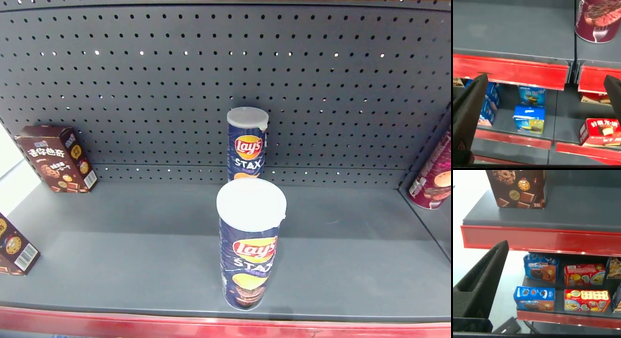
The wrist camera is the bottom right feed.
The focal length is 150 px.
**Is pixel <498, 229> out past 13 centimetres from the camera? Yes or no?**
yes

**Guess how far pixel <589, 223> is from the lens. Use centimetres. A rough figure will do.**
About 24 centimetres.

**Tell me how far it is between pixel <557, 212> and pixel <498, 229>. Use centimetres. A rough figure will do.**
The distance is about 10 centimetres.

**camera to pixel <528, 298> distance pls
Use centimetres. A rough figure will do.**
Roughly 50 centimetres from the viewpoint.

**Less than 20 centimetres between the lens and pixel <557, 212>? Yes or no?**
no

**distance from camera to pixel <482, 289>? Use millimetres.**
Looks like 88 millimetres.

